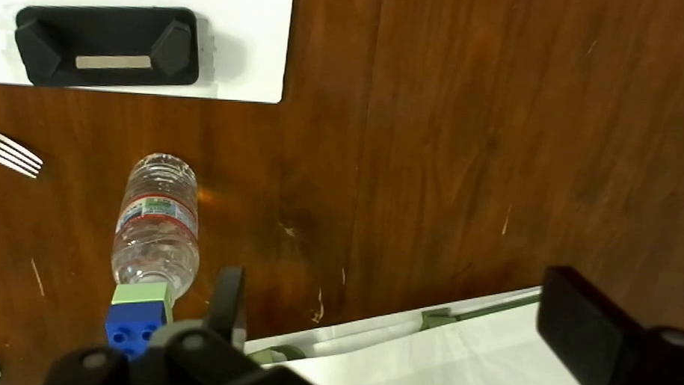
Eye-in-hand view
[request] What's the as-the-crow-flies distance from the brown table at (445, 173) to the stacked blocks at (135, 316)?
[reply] 14.7 in
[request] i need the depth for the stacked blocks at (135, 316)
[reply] 12.1 in
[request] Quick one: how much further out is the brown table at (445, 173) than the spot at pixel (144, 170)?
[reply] 5.3 in
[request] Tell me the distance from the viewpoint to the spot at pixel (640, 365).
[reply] 4.0 in
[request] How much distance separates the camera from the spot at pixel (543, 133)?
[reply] 23.6 in
